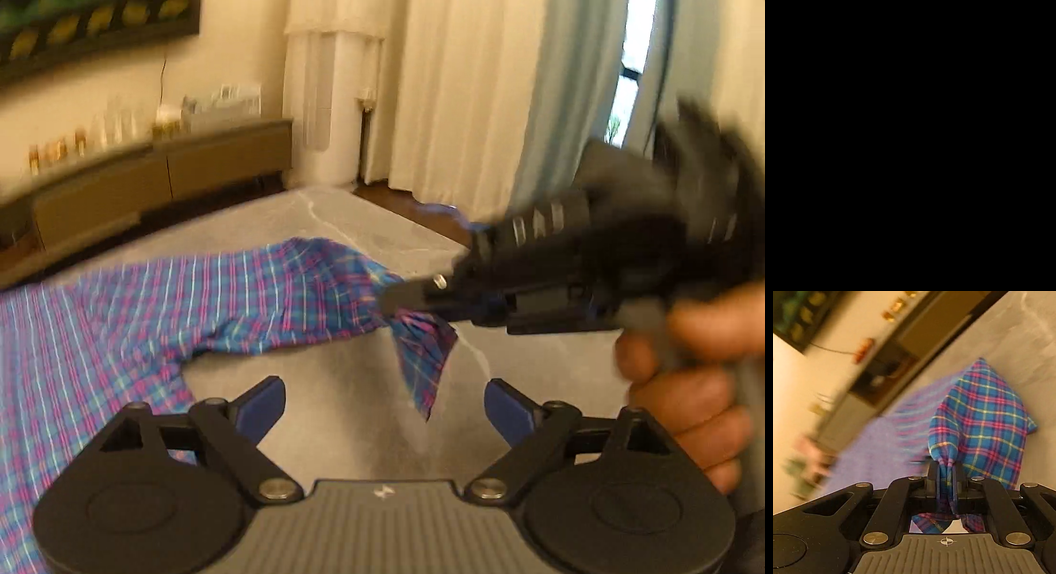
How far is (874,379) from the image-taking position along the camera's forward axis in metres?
1.787

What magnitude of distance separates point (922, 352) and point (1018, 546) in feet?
4.983

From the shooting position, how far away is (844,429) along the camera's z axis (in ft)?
6.132

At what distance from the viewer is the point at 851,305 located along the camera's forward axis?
5.117ft

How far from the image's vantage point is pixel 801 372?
1.886 m

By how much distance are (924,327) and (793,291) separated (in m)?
1.012

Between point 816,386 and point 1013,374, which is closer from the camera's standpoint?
point 1013,374

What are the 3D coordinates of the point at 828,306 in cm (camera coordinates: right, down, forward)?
(-64.2, -87.6, 147.2)

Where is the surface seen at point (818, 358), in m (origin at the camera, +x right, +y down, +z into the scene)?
(-0.807, -0.596, 1.813)

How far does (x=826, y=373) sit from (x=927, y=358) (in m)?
0.927

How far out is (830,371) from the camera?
189.8 cm

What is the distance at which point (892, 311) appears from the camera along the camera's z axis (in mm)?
1570

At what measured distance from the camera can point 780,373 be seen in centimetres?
187.6

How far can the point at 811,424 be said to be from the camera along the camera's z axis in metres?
2.248

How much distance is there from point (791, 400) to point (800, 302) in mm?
949

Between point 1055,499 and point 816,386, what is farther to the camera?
point 816,386

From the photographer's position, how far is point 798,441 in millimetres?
2381

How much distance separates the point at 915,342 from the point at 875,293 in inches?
20.95

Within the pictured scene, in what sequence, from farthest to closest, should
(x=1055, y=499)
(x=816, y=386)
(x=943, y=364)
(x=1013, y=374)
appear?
(x=816, y=386)
(x=943, y=364)
(x=1013, y=374)
(x=1055, y=499)

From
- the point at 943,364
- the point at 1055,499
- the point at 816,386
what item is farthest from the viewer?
the point at 816,386

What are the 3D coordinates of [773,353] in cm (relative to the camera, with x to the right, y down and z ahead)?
(-124.5, -65.0, 175.2)

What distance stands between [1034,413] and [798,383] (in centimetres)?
211.8
